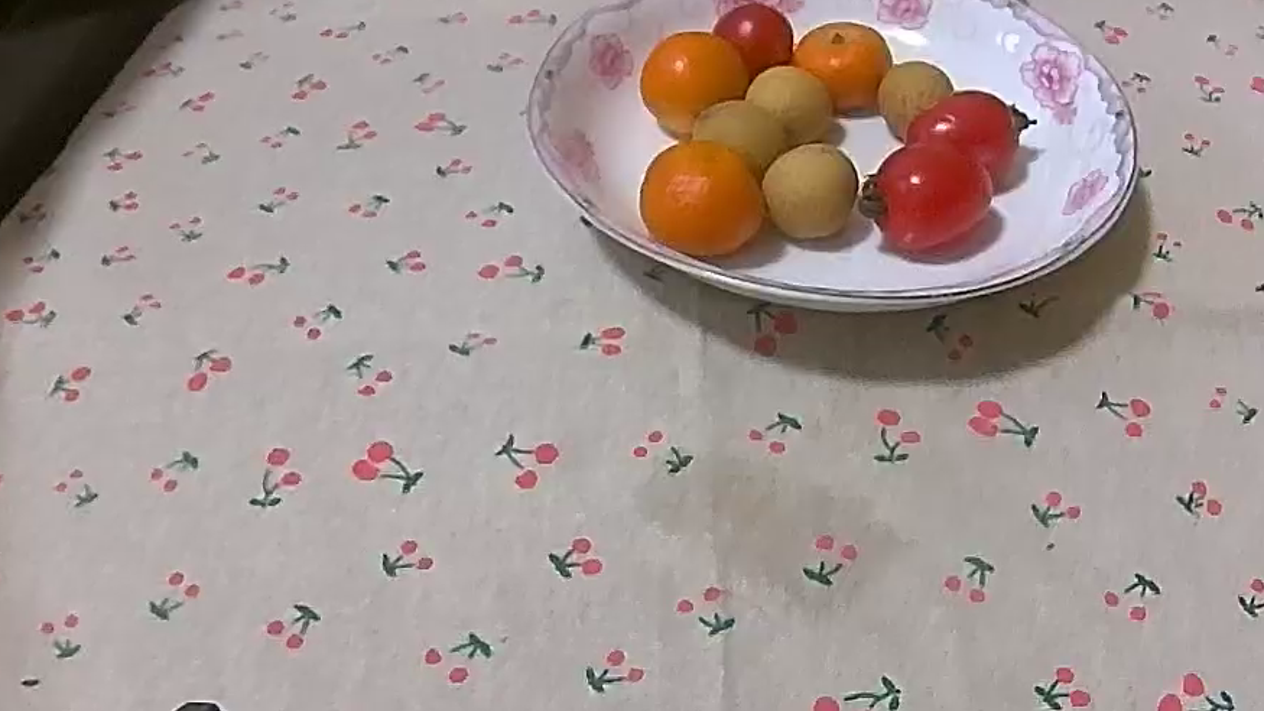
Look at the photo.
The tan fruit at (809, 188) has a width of 2.7 cm.
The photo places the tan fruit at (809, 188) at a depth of 29.1 cm.
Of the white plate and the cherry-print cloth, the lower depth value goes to the cherry-print cloth.
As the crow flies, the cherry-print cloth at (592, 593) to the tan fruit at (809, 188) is 13.0 cm.
